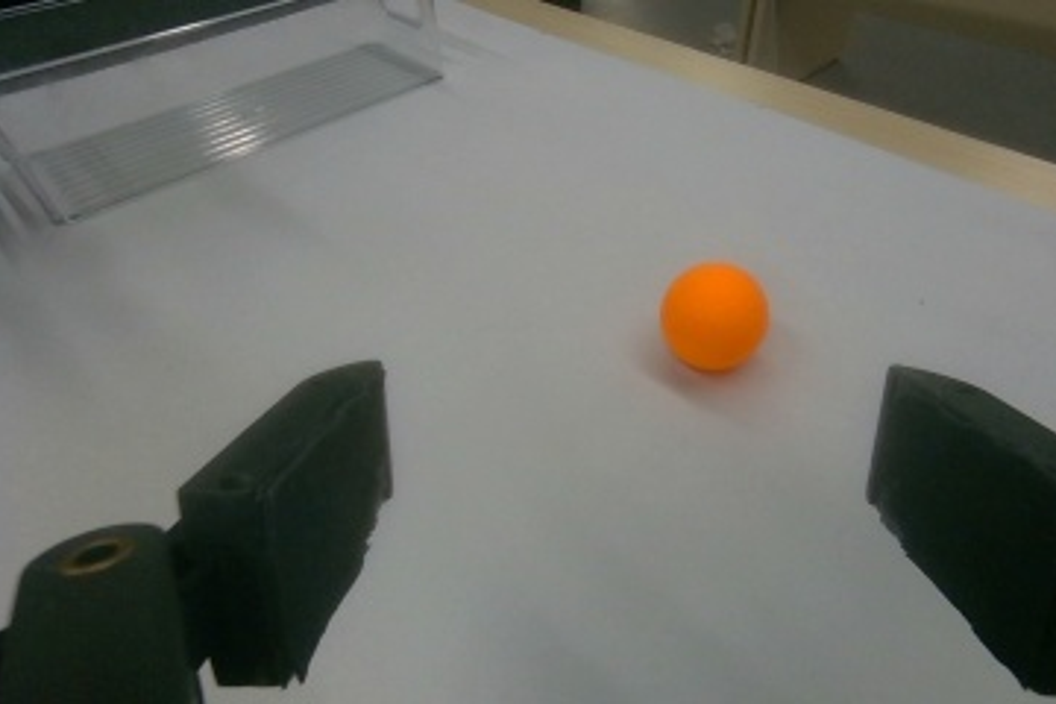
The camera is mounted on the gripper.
Give your best guess for how wide the ball is. Report lengths in centimetres. 3.9
From where this photo was taken, how far away is the ball, in centimetres? 22.9
